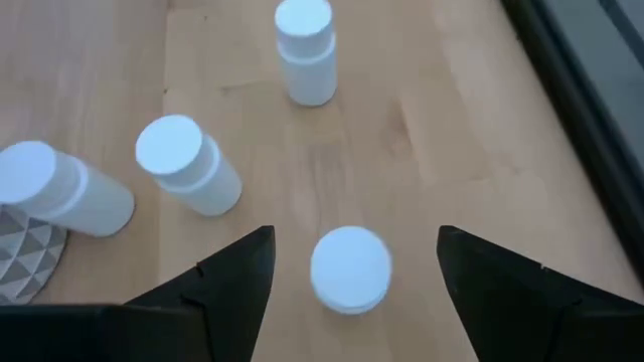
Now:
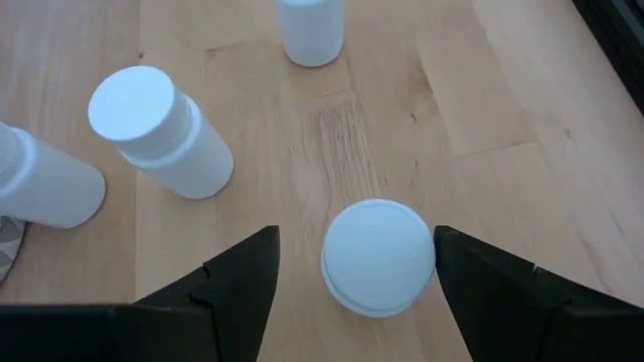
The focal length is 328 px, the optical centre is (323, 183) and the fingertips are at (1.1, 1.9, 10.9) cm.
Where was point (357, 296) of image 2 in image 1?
[332, 299]
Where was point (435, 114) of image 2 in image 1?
[410, 150]
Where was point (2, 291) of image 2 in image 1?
[48, 286]
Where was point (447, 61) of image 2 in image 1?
[423, 106]
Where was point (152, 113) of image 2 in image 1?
[184, 153]
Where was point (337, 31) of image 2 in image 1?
[331, 79]
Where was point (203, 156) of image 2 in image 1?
[219, 183]
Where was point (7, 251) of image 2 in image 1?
[55, 254]
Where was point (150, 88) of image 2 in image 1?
[184, 135]
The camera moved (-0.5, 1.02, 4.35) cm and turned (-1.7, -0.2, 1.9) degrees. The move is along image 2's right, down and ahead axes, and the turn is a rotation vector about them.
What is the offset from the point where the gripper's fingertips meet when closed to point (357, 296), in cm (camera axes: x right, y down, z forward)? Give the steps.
In image 1: (332, 299)
Lens distortion: small
With the camera's turn undone = (332, 299) rotated by (1.7, 0.2, -1.9) degrees = (337, 288)
Disparity in x = 337 - 357 = -20 px
Pixels from centre = 337 - 323 = 14 px
Depth = (focal length · move right - pixels from centre · move ahead) / disparity = (328 · (-0.5) - 14 · 4.35) / (-20) = (-164 - 60.9) / (-20) = -224.9 / (-20) = 11.2 cm
Right of the camera = (x - centre x) · depth / focal length = (357 - 323) · 11.2 / 328 = 1.2 cm
Down from the camera = (y - centre y) · depth / focal length = (296 - 183) · 11.2 / 328 = 3.9 cm
Offset = (right, down, depth) - fingertips = (1.2, 3.9, 11.2) - (1.1, 1.9, 10.9) = (0.1, 2.0, 0.3) cm
If I closed now, would that point be between the fingertips? no
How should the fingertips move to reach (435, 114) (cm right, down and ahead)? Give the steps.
In image 1: (410, 150)
Lens distortion: small
With the camera's turn undone = (410, 150) rotated by (1.7, 0.2, -1.9) degrees = (410, 137)
Disparity in x = 410 - 435 = -25 px
Pixels from centre = 410 - 323 = 87 px
Depth = (focal length · move right - pixels from centre · move ahead) / disparity = (328 · (-0.5) - 87 · 4.35) / (-25) = (-164 - 378.45) / (-25) = -542.45 / (-25) = 21.7 cm
Right of the camera = (x - centre x) · depth / focal length = (435 - 323) · 21.7 / 328 = 7.4 cm
Down from the camera = (y - centre y) · depth / focal length = (114 - 183) · 21.7 / 328 = -4.6 cm
Offset = (right, down, depth) - fingertips = (7.4, -4.6, 21.7) - (1.1, 1.9, 10.9) = (6.3, -6.5, 10.8) cm
If I closed now, would that point be between the fingertips? no
